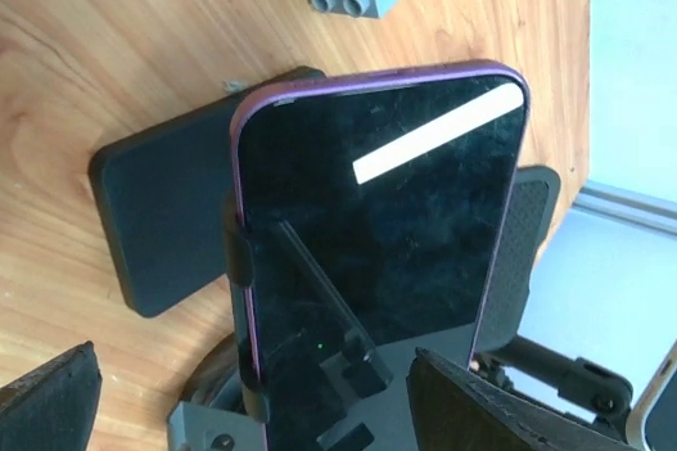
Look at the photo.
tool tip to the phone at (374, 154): 6.1 cm.
